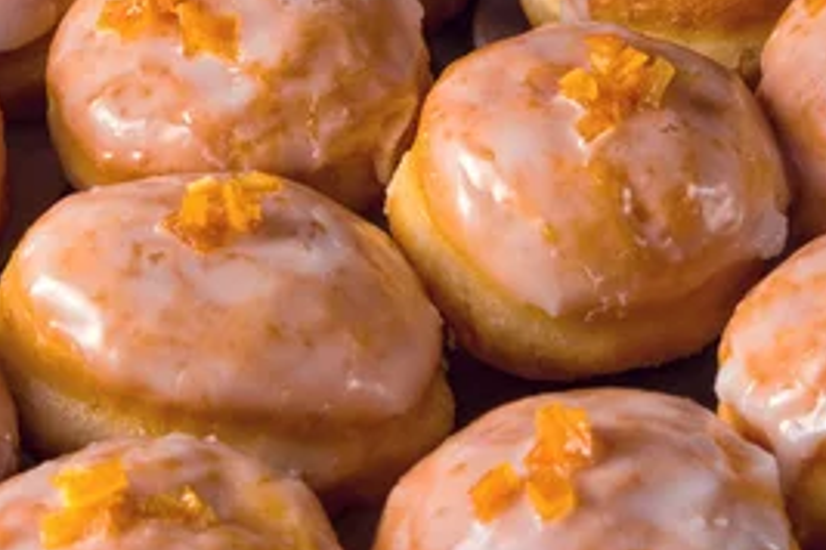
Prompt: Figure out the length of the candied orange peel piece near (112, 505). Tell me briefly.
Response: Maybe 2.7 cm.

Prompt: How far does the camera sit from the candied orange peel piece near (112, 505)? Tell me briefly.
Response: Depth: 63.6 cm.

